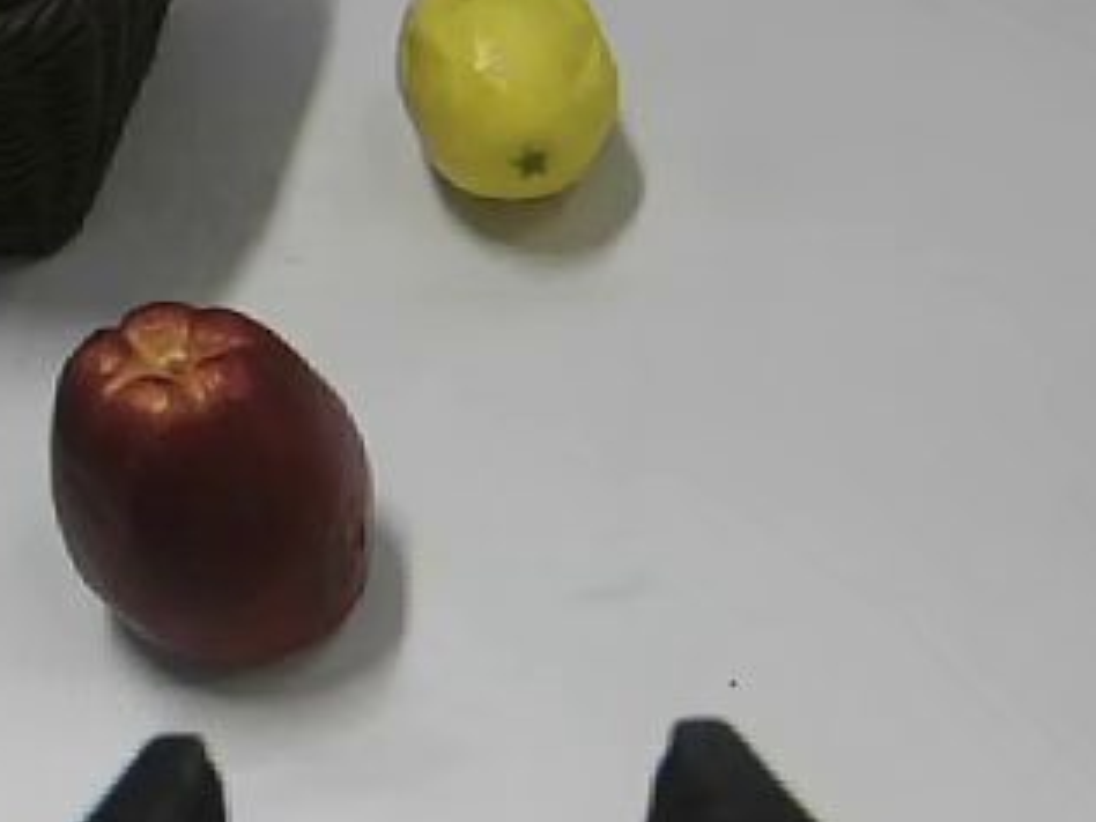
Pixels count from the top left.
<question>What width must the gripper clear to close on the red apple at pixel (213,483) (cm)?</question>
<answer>Somewhere near 7.1 cm.</answer>
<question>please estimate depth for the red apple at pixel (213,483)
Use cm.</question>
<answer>Somewhere near 36.0 cm.</answer>
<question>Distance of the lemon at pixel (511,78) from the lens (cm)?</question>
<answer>That's 46.8 cm.</answer>
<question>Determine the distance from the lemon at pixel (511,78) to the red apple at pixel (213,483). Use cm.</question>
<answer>Somewhere around 17.0 cm.</answer>
